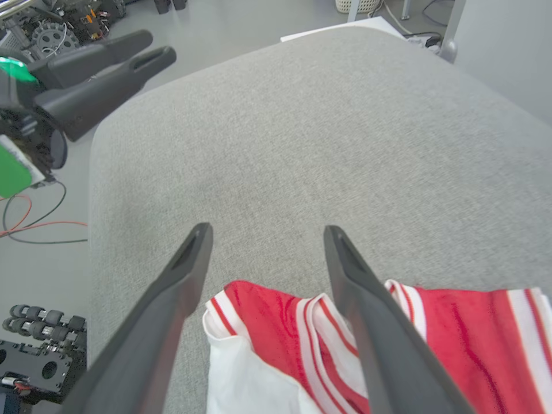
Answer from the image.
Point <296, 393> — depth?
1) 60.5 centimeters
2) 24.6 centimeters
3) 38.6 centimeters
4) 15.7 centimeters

4) 15.7 centimeters

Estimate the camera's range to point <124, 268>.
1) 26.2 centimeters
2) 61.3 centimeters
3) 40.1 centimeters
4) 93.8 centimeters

1) 26.2 centimeters

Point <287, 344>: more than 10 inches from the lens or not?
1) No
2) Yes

1) No

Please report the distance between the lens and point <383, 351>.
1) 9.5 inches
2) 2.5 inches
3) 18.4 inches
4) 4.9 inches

2) 2.5 inches

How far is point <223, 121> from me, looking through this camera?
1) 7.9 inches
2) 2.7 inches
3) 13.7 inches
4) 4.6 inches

3) 13.7 inches

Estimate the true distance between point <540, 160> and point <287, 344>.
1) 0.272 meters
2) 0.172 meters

1) 0.272 meters

